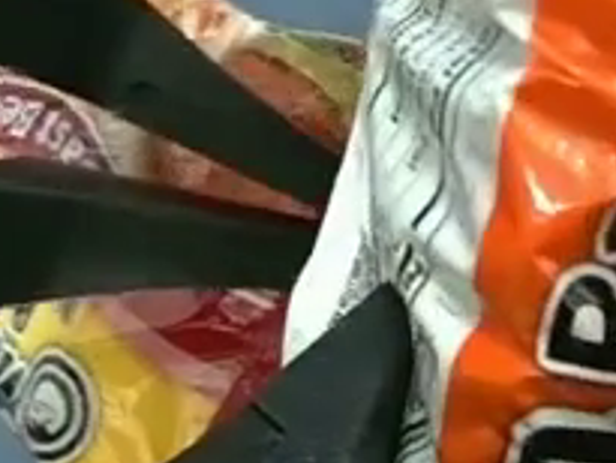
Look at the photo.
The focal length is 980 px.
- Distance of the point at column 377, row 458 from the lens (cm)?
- Close to 7.6cm.
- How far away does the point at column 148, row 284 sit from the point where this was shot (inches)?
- Somewhere near 5.7in.
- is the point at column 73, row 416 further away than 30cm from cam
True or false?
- false
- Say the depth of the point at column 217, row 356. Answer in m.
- Its depth is about 0.195m.
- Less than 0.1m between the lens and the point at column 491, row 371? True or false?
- true
